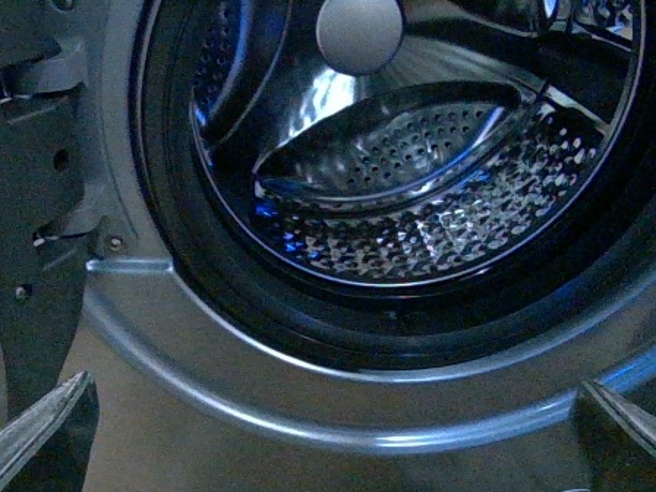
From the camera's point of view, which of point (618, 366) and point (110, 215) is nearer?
point (110, 215)

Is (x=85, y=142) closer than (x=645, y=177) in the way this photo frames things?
Yes

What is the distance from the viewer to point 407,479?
0.532 metres

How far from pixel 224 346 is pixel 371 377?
120 mm

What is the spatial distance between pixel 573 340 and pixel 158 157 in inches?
13.45

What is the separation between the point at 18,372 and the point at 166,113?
17.5 centimetres

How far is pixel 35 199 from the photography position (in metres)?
0.301

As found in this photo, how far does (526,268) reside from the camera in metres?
0.511

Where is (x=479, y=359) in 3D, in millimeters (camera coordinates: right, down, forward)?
(123, 93, 485)

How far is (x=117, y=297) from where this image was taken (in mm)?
409

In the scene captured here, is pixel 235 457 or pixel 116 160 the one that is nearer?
pixel 116 160

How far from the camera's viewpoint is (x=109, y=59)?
0.326 m

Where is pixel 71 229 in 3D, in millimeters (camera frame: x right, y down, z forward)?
(-157, -11, 346)

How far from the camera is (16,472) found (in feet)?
0.225

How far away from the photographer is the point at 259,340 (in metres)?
0.448

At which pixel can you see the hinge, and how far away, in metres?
(49,75), 0.301 metres

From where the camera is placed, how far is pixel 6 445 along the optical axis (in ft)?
0.237
